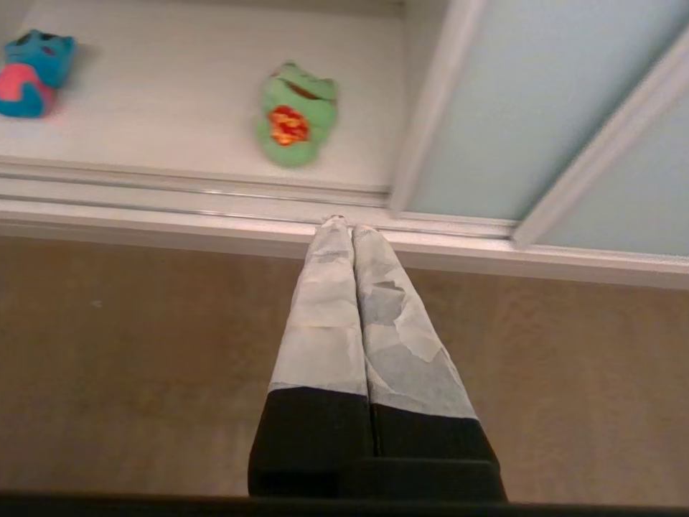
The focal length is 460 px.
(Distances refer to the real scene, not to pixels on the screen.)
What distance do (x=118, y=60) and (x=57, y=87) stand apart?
0.433 ft

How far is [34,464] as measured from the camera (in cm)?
59.0

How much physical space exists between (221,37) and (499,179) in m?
0.588

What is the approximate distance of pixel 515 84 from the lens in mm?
514

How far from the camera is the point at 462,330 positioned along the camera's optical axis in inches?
29.70

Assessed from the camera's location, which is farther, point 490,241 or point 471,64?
point 490,241

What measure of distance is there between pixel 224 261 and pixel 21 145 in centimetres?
38.7

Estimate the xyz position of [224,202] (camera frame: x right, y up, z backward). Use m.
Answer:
(-0.193, 0.088, -0.724)

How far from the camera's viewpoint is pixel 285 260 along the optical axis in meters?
0.768

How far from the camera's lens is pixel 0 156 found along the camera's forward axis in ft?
2.313

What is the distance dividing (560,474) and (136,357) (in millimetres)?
639

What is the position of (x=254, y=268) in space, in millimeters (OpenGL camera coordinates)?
(-150, -16, -756)

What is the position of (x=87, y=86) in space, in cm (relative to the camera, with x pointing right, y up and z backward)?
(-45.6, 30.6, -78.3)

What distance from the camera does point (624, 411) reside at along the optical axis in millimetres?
731

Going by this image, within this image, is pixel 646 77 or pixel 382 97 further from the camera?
pixel 382 97

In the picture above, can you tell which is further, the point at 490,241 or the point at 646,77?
the point at 490,241

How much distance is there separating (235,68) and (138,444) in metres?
0.653

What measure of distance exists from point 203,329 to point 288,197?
0.813ft

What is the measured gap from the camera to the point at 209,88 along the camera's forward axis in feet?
2.654

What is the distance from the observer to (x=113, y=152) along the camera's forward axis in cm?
73.1

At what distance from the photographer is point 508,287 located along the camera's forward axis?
0.798 metres
